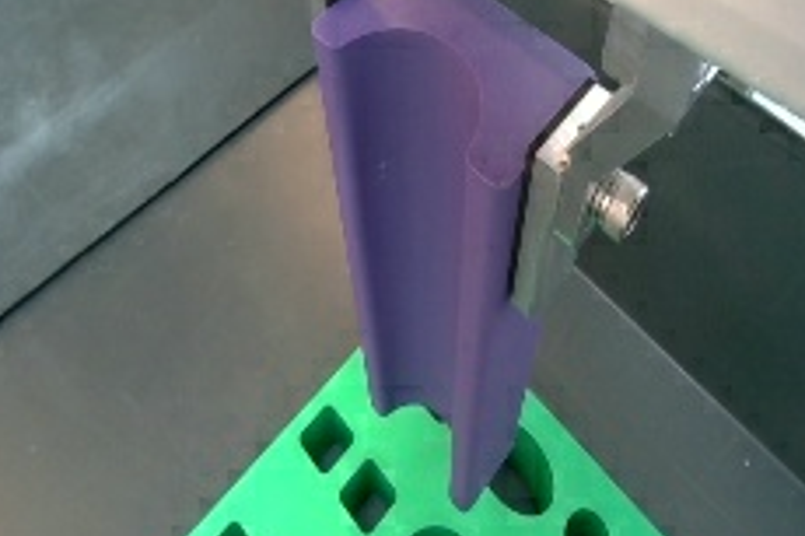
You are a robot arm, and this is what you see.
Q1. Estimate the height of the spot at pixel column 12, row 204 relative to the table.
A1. 3.7 centimetres

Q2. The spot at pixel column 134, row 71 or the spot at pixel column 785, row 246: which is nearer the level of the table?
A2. the spot at pixel column 134, row 71

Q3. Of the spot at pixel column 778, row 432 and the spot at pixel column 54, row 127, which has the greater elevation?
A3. the spot at pixel column 54, row 127

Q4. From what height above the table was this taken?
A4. 37.9 centimetres

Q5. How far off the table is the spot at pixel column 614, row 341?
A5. 0.0 centimetres

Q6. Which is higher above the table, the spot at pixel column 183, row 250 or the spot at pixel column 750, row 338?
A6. the spot at pixel column 750, row 338

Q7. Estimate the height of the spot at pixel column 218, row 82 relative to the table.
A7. 2.8 centimetres

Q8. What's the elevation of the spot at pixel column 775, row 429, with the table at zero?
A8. 1.8 centimetres

